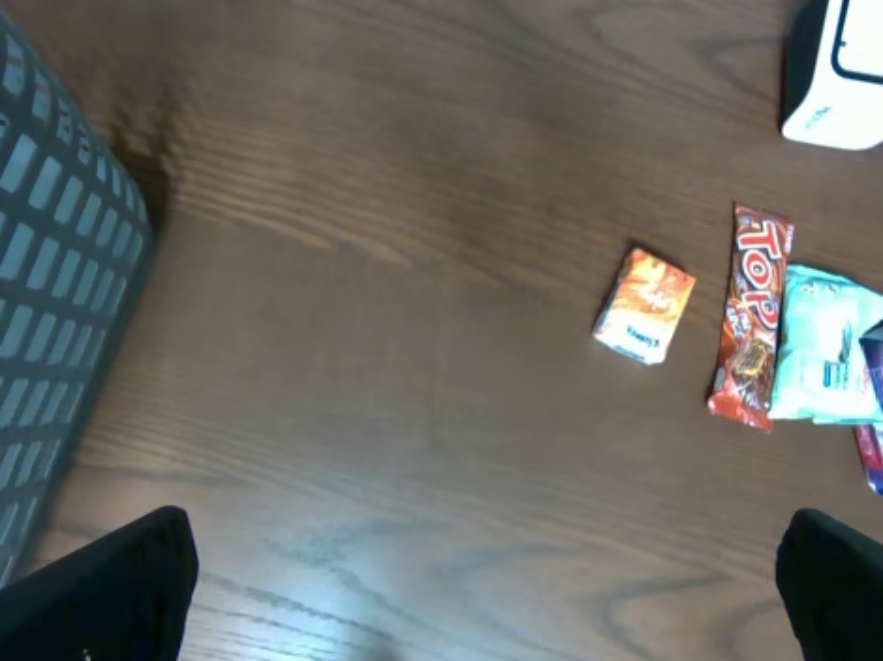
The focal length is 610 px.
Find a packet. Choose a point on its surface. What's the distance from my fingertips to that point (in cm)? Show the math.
Where the fingertips would meet: at (478, 541), depth: about 9.5 cm
Packet: at (833, 308), depth: about 46.1 cm
Ahead = object depth - fingertip depth = 46.1 - 9.5 = 36.6 cm
Right of the fingertips: about 26.6 cm
Down from the fingertips: about -4.6 cm
Distance = sqrt(ahead^2 + right^2 + down^2) = sqrt(36.6^2 + 26.6^2 + (-4.6)^2) = 45.5 cm
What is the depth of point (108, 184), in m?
0.348
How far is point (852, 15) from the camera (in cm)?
45.8
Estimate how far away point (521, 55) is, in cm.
51.3
